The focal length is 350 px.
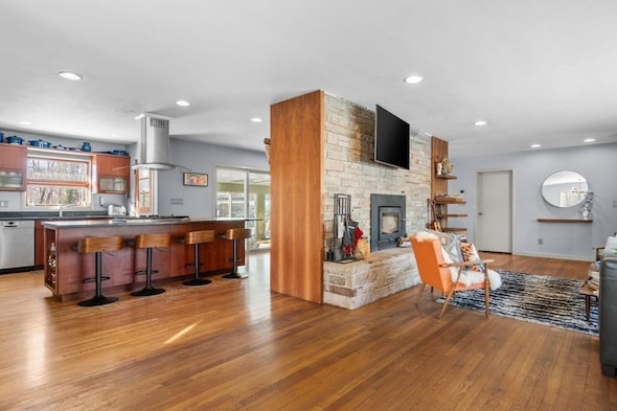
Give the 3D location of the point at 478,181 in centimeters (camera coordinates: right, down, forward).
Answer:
(425, -60, 869)

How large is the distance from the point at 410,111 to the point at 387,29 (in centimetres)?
241

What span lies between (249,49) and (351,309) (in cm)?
271

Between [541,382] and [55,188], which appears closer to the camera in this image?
[541,382]

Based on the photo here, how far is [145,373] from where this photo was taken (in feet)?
7.54

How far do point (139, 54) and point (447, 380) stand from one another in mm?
3502

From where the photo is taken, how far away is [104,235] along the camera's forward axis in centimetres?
431

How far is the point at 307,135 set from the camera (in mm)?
4086

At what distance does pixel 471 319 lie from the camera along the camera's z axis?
345 centimetres

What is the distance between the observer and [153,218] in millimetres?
5612

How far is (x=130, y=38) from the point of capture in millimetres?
2739

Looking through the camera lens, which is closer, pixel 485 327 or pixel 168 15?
pixel 168 15

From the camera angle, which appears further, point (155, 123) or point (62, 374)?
point (155, 123)

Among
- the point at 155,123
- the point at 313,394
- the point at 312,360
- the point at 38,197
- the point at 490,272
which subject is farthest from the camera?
the point at 38,197

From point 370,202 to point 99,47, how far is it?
347cm

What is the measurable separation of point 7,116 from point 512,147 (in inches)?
361

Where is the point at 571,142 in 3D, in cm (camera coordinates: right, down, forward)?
(520, -124, 689)

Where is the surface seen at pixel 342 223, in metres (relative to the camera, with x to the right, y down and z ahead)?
(0.40, 0.21, 4.13)

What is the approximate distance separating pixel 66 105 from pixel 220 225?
2.57 m

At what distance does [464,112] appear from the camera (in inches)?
190

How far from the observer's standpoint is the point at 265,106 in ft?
15.0

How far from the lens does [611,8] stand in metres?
2.28

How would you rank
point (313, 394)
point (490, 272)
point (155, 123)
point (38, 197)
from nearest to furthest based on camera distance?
1. point (313, 394)
2. point (490, 272)
3. point (155, 123)
4. point (38, 197)
